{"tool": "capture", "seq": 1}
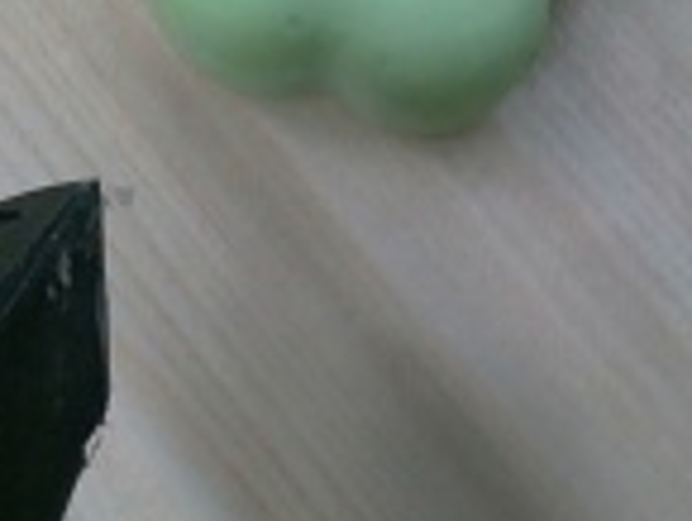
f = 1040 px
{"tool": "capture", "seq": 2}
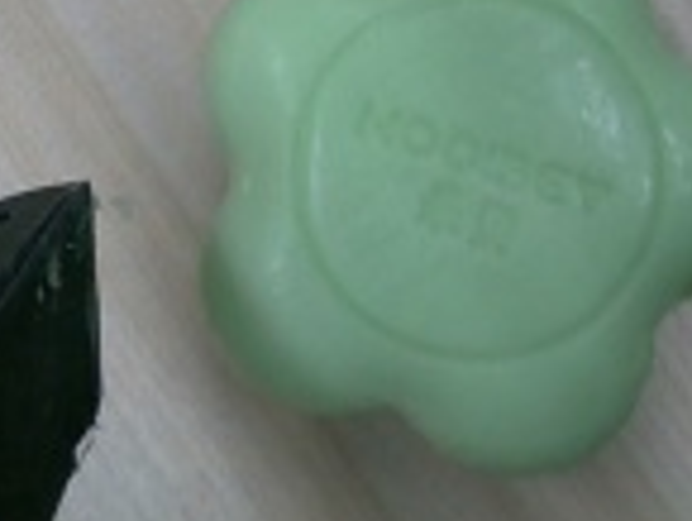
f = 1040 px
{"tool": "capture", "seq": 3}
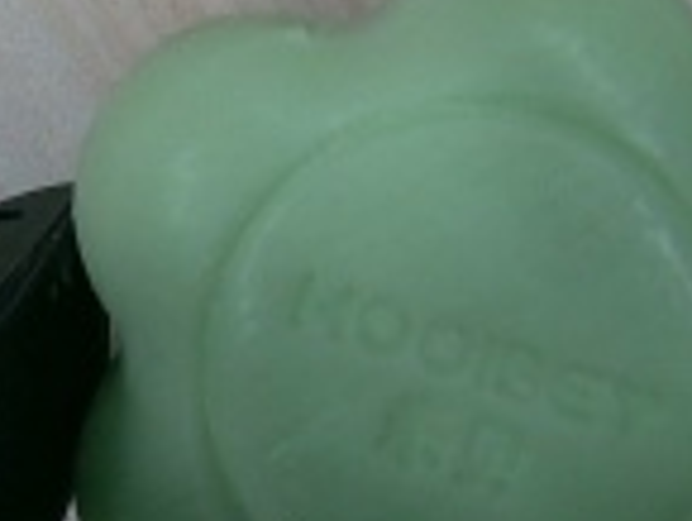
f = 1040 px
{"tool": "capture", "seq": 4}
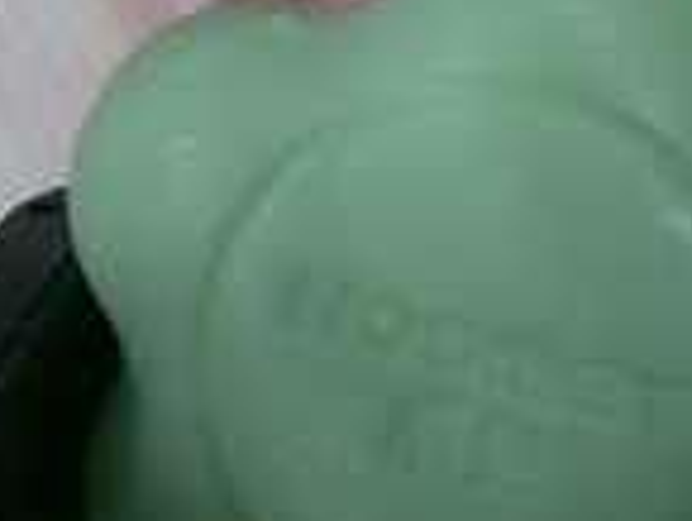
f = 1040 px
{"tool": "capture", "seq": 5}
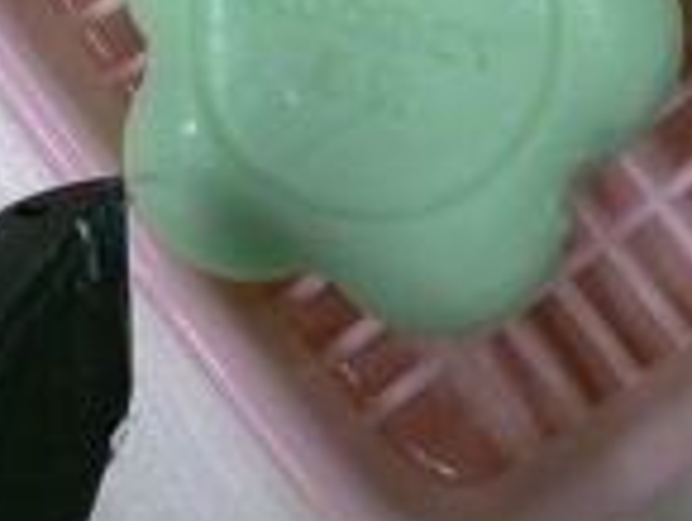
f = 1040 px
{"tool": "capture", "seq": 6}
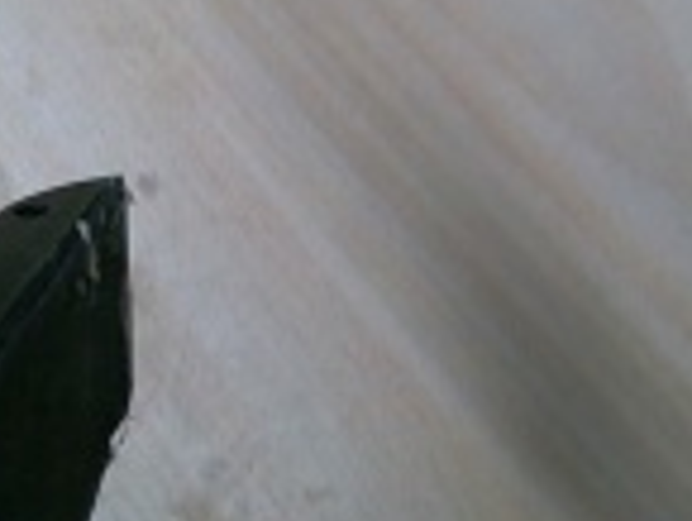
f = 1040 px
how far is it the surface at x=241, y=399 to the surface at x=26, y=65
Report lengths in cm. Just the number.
6.2
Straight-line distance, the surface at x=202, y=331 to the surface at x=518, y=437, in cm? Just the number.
5.0
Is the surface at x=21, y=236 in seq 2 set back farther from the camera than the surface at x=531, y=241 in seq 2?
no
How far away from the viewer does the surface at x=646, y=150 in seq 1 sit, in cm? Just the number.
15.2
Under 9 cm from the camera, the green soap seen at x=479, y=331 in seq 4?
yes
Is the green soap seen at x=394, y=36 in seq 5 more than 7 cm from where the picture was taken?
yes
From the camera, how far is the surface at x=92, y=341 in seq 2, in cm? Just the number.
9.5
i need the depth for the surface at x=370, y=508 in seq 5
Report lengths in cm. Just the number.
13.4
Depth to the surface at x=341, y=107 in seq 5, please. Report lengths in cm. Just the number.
10.8
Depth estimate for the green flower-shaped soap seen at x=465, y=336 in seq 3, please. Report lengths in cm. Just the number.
6.5
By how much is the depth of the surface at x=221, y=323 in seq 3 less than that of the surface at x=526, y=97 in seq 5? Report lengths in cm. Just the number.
4.0
